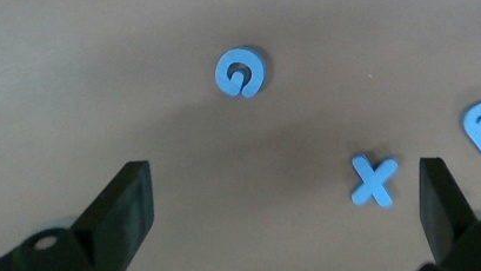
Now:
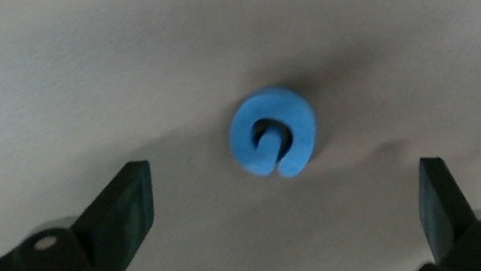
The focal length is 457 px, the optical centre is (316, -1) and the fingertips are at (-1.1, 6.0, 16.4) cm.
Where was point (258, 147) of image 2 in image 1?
[231, 79]
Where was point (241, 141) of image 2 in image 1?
[223, 75]
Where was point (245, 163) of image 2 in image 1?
[222, 85]
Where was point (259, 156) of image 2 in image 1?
[231, 83]
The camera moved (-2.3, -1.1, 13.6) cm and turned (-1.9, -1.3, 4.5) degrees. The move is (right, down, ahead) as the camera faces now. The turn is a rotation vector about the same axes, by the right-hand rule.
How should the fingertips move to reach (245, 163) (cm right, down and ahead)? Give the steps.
Match in image 1: (222, 85)
Lens distortion: small
Without the rotation = (222, 85) rotated by (1.9, 1.3, -4.5) degrees = (240, 76)
Shift in y = 76 − 163 = -87 px
Pixels from centre = 76 − (-1) = 77 px
Depth = (focal length × move down − pixels from centre × move ahead) / shift = (457 × (-1.1) − 77 × 13.6) / (-87) = (-502.7 − 1047.2) / (-87) = -1549.9 / (-87) = 17.8 cm
Right of the camera = (x − centre x) × depth / focal length = (245 − 316) × 17.8 / 457 = -2.8 cm
Down from the camera = (y − centre y) × depth / focal length = (163 − (-1)) × 17.8 / 457 = 6.4 cm
Offset = (right, down, depth) − fingertips = (-2.8, 6.4, 17.8) − (-1.1, 6.0, 16.4) = (-1.7, 0.4, 1.4) cm
Between the fingers? maybe
